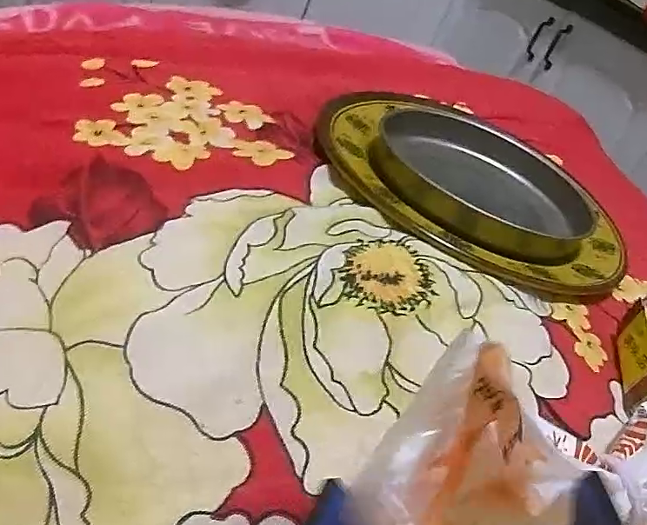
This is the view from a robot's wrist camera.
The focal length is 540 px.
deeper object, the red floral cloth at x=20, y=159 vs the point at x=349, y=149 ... The point at x=349, y=149
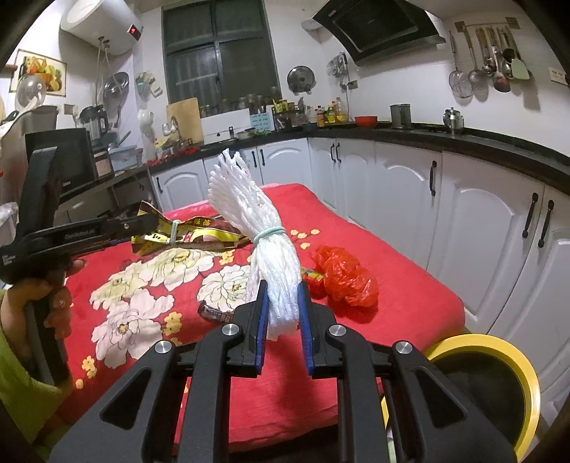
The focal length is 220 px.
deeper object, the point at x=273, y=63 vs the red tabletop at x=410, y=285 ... The point at x=273, y=63
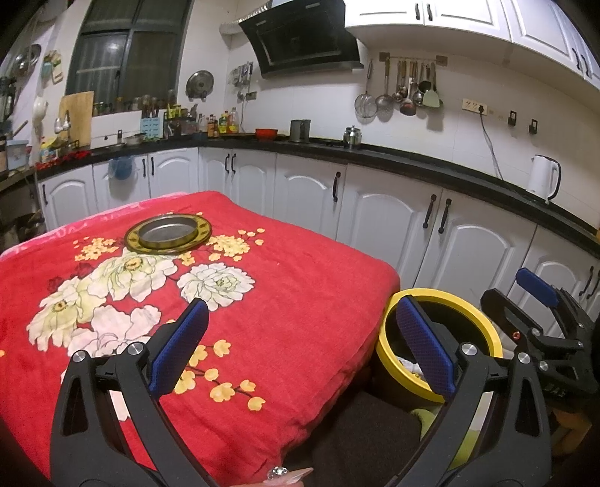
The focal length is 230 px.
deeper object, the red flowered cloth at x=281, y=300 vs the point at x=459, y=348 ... The red flowered cloth at x=281, y=300
